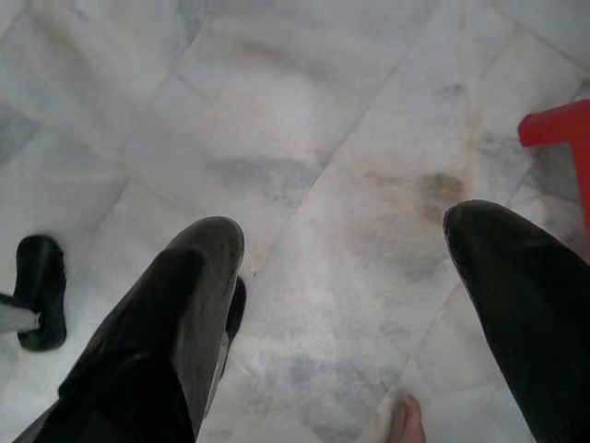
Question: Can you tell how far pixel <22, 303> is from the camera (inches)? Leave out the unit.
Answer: 23.3

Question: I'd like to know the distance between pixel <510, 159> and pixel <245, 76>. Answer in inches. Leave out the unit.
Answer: 19.4

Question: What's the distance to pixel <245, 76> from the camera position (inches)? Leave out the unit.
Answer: 24.7

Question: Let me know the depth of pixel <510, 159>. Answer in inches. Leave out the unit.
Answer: 26.3

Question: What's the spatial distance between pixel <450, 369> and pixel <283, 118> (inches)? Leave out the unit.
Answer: 20.9

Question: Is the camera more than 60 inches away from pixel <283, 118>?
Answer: no

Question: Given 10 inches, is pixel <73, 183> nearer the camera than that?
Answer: no

